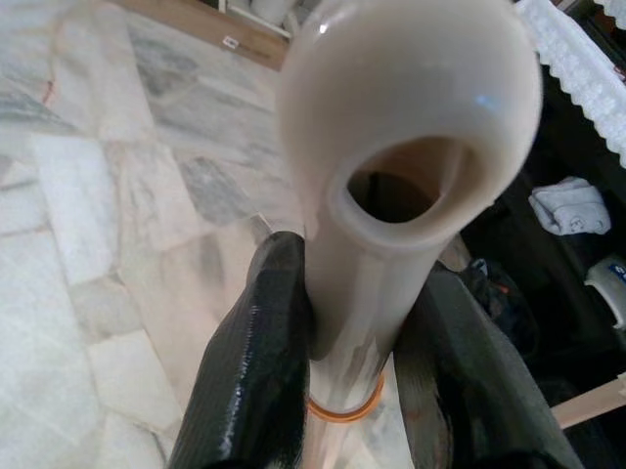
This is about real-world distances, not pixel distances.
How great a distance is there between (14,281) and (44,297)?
5.6cm

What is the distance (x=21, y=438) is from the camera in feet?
1.999

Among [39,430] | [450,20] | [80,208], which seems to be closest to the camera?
[450,20]

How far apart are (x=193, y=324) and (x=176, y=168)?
42.2cm

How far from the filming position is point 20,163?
823 millimetres

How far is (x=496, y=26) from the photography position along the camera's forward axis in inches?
2.51

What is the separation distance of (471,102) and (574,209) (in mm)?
1224

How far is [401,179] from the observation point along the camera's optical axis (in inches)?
2.59

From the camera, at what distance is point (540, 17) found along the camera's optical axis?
132.6 centimetres

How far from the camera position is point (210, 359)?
61mm

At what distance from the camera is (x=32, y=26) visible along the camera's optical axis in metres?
1.005

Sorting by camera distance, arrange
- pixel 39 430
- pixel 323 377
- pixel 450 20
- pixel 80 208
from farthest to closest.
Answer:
pixel 80 208, pixel 39 430, pixel 323 377, pixel 450 20

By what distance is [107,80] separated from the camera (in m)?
1.054

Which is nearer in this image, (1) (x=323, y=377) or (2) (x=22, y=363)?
(1) (x=323, y=377)

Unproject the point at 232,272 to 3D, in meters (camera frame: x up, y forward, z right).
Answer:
(-0.097, 0.972, -0.208)

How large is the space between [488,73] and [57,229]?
3.018 feet

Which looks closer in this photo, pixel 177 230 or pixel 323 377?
pixel 323 377

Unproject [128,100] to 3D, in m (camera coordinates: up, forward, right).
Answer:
(0.354, 1.063, -0.506)

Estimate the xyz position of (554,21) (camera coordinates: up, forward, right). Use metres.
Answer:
(0.684, 1.296, 0.766)

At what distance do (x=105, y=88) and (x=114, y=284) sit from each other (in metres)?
0.554

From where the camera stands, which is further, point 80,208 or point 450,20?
point 80,208

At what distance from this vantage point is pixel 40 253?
2.499 feet
